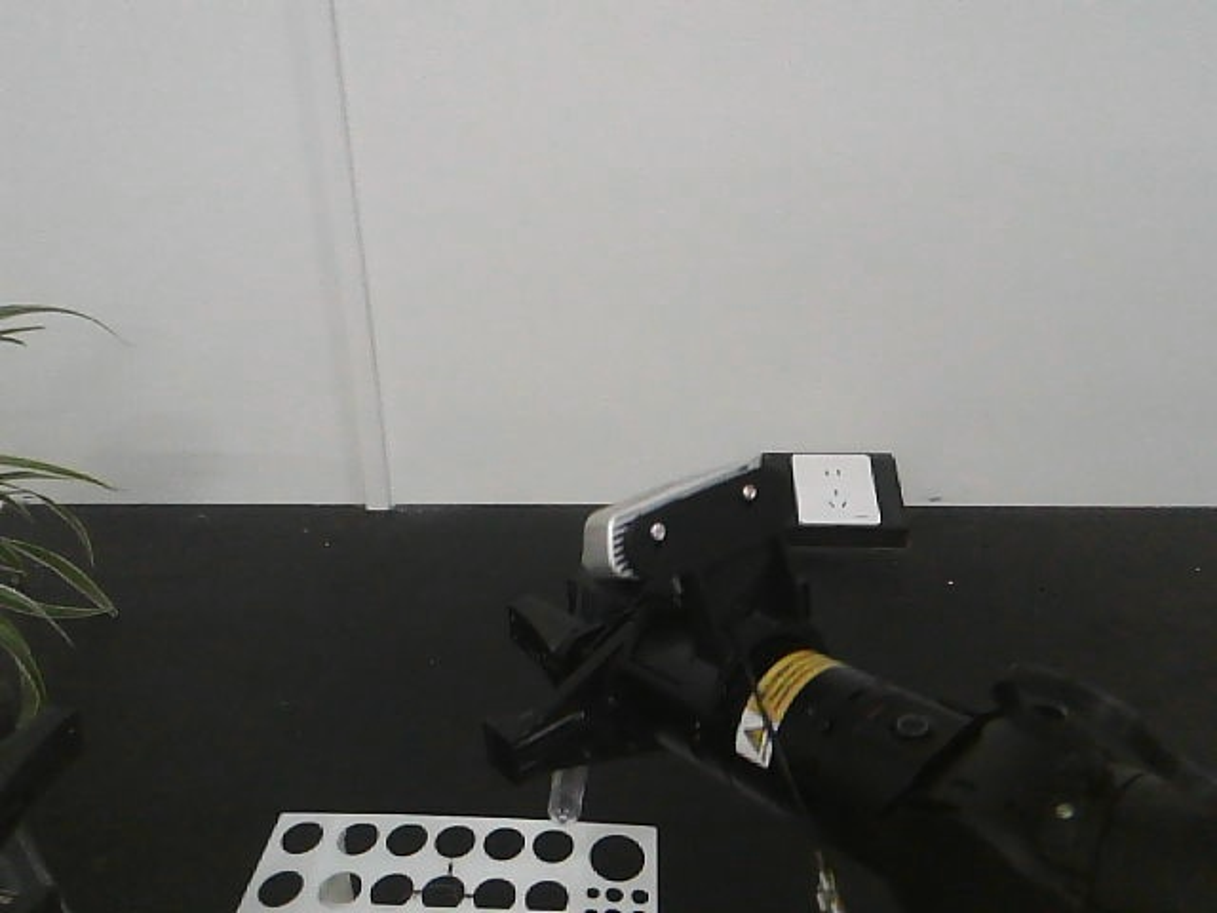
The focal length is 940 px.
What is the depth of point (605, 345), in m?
1.001
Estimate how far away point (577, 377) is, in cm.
101.6
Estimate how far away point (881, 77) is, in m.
0.890
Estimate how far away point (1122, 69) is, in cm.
87.6
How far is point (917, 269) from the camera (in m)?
0.964
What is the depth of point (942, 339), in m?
0.998
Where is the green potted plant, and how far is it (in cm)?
(35, 485), 106.8 cm
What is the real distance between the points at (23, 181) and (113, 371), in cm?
20.8
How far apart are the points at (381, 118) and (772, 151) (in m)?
0.382
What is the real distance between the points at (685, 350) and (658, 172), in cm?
18.8
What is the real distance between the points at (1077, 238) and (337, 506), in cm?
84.3
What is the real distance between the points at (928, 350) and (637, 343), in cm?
31.2
